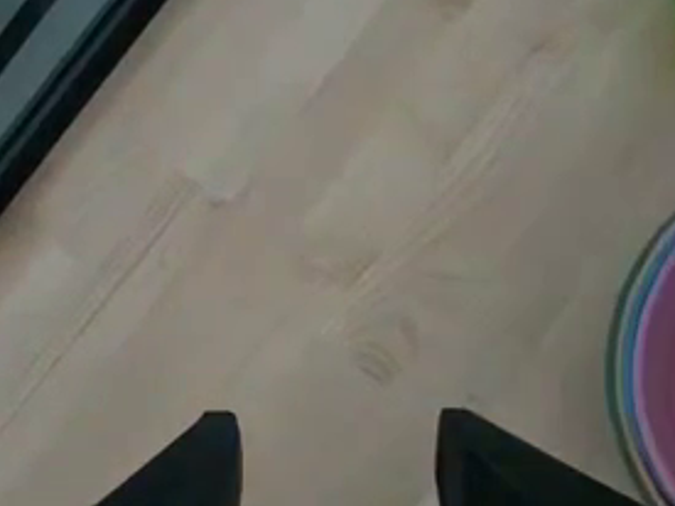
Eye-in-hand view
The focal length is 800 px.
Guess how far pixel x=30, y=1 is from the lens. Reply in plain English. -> From the viewpoint of this photo, pixel x=30, y=1 is 166.5 cm away.
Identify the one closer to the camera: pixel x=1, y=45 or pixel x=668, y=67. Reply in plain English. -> Measured from the camera, the closer of pixel x=1, y=45 and pixel x=668, y=67 is pixel x=668, y=67.
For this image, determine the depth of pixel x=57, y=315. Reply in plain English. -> The z-distance from the camera to pixel x=57, y=315 is 44.1 cm.
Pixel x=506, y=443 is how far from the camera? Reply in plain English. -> From the lens, pixel x=506, y=443 is about 9.6 cm away.
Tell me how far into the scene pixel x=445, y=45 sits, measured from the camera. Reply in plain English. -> In camera coordinates, pixel x=445, y=45 has a depth of 43.2 cm.
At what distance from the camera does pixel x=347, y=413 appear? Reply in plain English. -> Seen from the camera, pixel x=347, y=413 lies at a depth of 37.6 cm.
